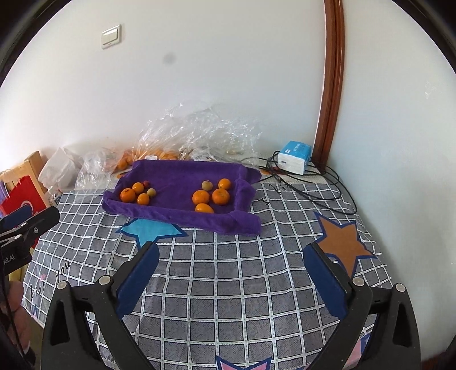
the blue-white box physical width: 0.093 meters
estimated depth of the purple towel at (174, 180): 0.487 meters
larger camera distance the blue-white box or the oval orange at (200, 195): the blue-white box
